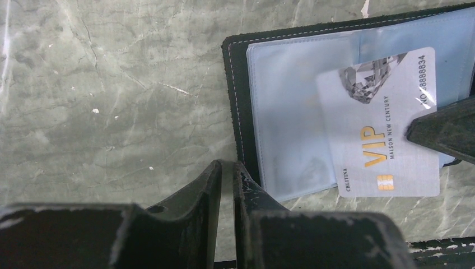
How far to the left or right of where the gripper is pointing is the black card holder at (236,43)? I need it in centimeters.
Answer:
right: 0.6
How far ahead along the tool axis is the black card holder from the TCP? I need it in centimeters.
Answer:
3.7
